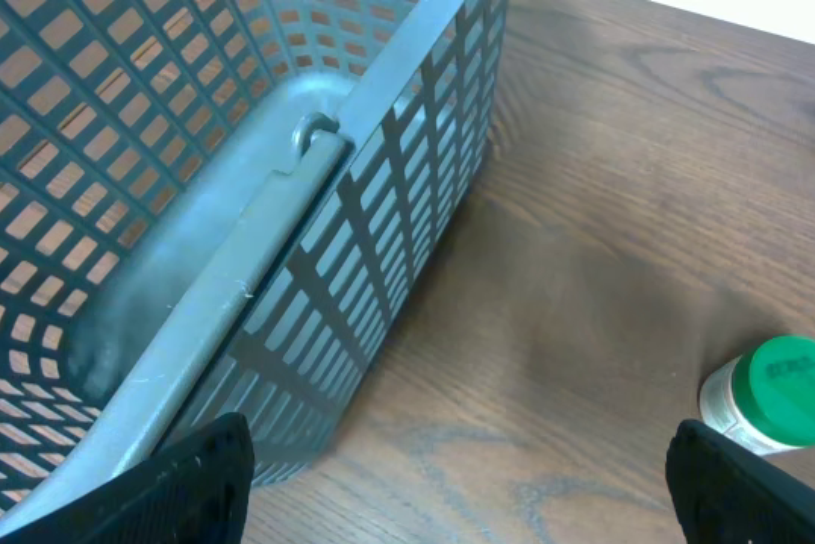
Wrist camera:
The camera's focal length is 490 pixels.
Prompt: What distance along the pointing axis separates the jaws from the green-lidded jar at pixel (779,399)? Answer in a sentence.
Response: The forward distance from the fingertips along the approach axis to the green-lidded jar at pixel (779,399) is 16.3 centimeters.

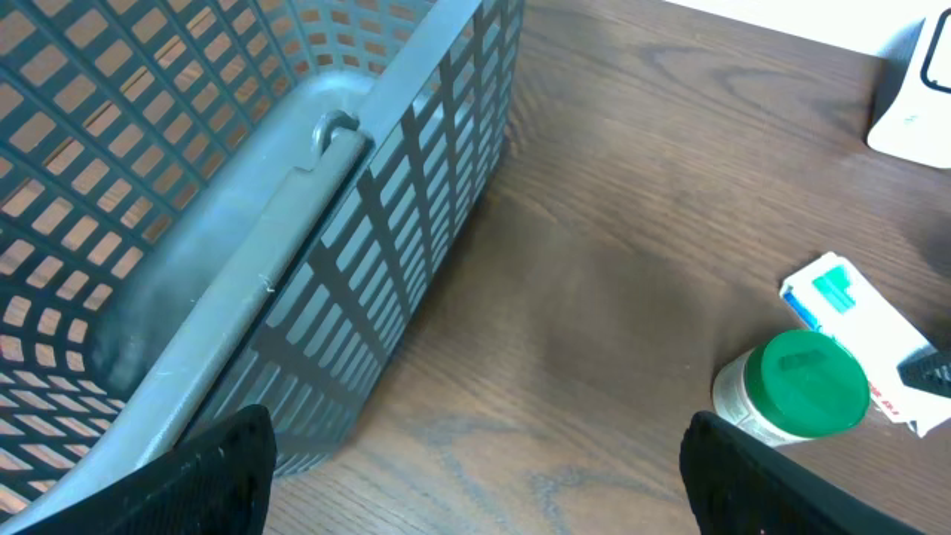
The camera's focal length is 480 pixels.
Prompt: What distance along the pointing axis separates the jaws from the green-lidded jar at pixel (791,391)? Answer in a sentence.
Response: The forward distance from the fingertips along the approach axis to the green-lidded jar at pixel (791,391) is 16.3 centimeters.

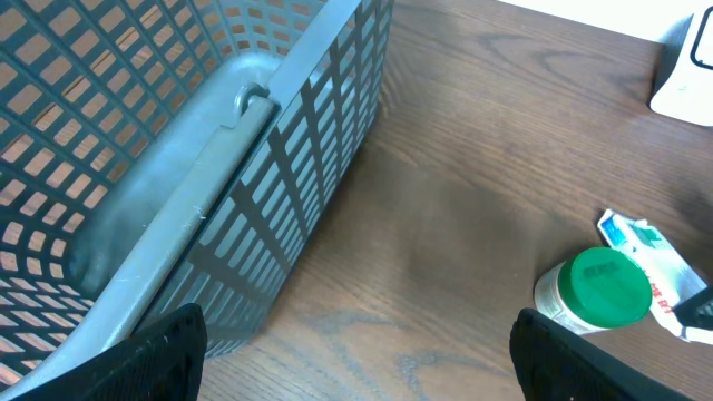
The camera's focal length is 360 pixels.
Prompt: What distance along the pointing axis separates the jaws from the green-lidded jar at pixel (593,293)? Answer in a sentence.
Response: The forward distance from the fingertips along the approach axis to the green-lidded jar at pixel (593,293) is 16.3 centimeters.

